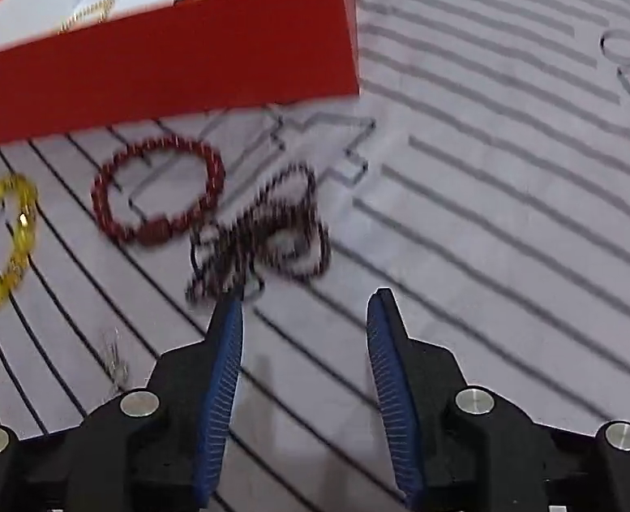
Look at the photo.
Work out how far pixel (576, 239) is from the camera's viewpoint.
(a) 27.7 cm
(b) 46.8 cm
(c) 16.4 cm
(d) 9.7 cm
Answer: c
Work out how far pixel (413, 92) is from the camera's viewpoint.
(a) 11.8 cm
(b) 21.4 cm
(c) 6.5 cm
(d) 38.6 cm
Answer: b
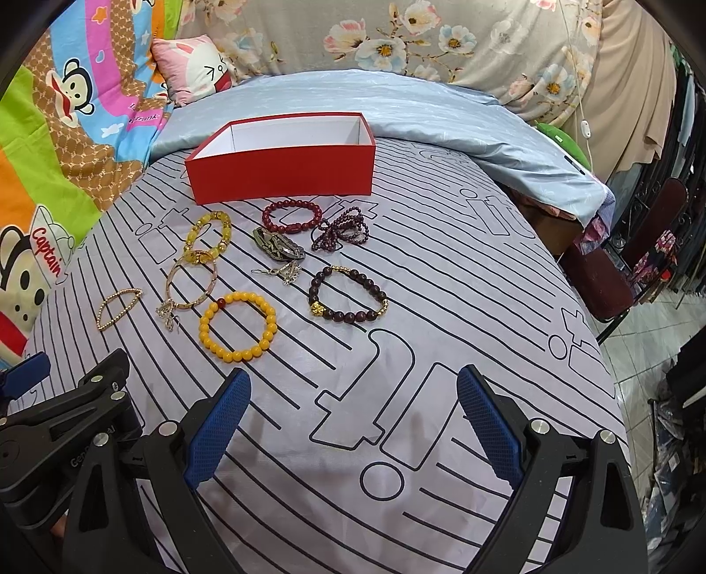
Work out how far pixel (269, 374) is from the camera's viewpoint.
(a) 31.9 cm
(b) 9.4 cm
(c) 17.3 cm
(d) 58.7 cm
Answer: c
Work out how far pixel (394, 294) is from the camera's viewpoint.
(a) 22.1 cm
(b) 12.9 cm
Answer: a
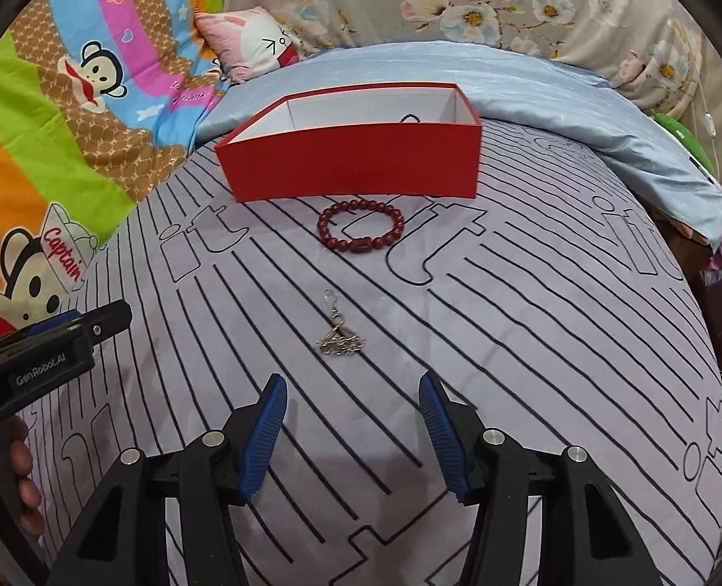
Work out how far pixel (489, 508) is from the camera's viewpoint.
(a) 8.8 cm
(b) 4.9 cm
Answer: b
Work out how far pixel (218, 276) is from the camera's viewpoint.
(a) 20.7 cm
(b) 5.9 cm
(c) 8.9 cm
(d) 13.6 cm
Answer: a
